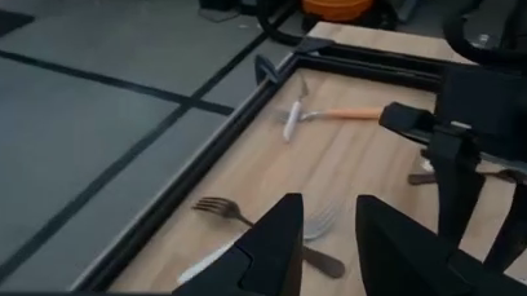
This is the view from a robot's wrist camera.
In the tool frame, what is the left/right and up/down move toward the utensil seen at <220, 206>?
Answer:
left 10.7 cm / down 18.9 cm
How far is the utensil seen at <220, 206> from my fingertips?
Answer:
41.7 cm
